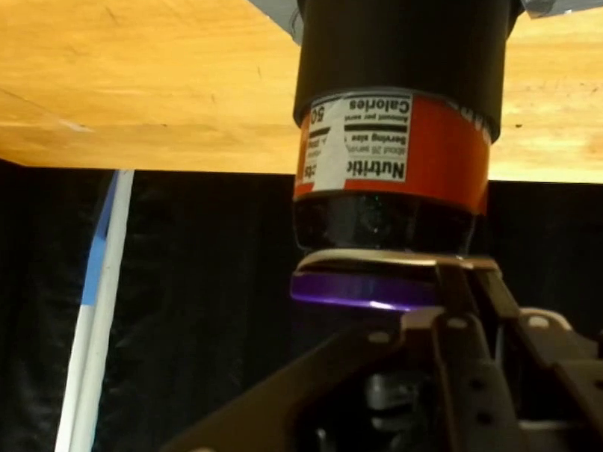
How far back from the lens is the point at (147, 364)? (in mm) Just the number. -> 944
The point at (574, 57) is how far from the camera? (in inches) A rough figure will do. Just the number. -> 11
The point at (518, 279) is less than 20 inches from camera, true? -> nope
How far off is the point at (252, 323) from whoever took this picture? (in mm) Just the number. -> 883
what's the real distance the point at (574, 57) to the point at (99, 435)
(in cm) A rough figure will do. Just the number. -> 95
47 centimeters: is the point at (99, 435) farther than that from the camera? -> yep
